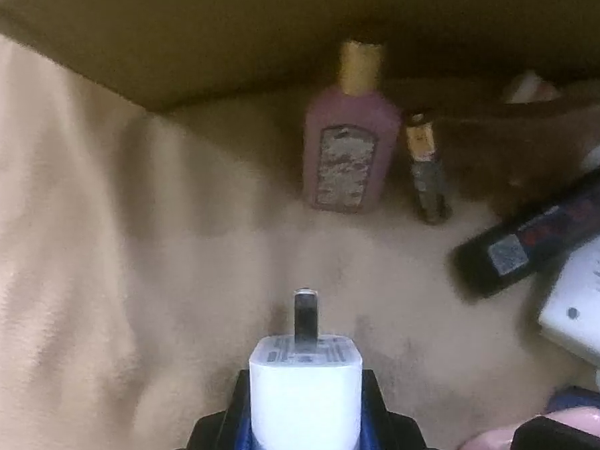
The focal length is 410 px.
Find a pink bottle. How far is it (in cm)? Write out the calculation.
Position in the image: (352, 127)
Edge pixels: (306, 119), (398, 134)
Span in the image = √((398 − 306)² + (134 − 119)²) = 93 px
Actual span ≈ 2.5 cm
Distance from the camera = focal length × actual span ÷ span in the image = 410 × 2.5 ÷ 93 = 11.0 cm
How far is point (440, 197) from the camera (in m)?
0.130
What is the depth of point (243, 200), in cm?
13.8
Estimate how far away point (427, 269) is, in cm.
13.8
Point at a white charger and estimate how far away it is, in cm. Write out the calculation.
Position in the image: (304, 375)
Edge pixels: (251, 406), (361, 406)
Span in the image = 361 − 251 = 110 px
Actual span ≈ 2.5 cm
Distance from the camera = focal length × actual span ÷ span in the image = 410 × 2.5 ÷ 110 = 9.3 cm
